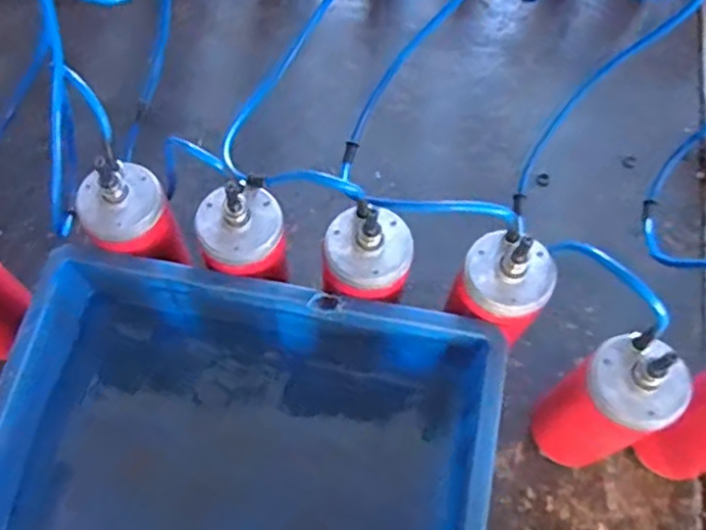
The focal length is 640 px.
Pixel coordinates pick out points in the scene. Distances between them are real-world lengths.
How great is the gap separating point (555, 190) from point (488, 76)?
17.6cm

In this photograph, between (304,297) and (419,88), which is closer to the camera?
(304,297)

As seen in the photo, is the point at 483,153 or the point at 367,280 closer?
the point at 367,280

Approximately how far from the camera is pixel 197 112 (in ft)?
2.641

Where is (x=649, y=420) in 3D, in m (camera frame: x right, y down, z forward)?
(0.220, 0.117, 0.478)

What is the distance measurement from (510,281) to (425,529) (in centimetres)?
22.4

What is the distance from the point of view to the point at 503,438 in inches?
25.33

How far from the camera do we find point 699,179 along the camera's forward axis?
30.52 inches

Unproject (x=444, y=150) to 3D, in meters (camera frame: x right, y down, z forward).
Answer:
(0.107, -0.132, 0.792)

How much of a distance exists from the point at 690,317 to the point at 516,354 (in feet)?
0.604

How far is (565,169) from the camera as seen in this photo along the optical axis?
0.780 meters

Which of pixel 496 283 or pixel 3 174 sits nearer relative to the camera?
pixel 496 283

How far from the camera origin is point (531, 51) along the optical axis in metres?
0.857

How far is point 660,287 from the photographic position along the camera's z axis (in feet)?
2.353

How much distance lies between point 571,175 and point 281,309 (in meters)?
0.415

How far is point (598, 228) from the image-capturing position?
0.746m

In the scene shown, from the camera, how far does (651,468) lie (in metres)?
0.619

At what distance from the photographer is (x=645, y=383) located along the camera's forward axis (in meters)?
0.480

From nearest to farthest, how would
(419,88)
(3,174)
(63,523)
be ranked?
(63,523), (3,174), (419,88)

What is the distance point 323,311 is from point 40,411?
26.9 centimetres

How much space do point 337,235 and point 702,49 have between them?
23.28 inches

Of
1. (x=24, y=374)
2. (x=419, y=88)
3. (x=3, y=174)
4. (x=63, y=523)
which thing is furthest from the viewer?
(x=419, y=88)

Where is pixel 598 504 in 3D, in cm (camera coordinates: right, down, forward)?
(23.7, 23.2, 60.6)
